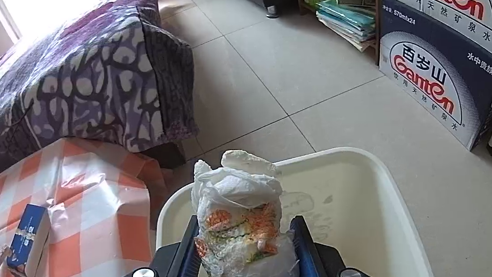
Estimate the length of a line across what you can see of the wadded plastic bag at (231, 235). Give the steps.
Actual size: about 3.2 cm
Opposite edges: (195, 243), (279, 225)
Size in the image = sqrt((279 - 195)^2 + (243 - 225)^2) = 86 px
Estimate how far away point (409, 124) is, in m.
0.572
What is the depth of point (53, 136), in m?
0.428
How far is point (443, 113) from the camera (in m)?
0.526
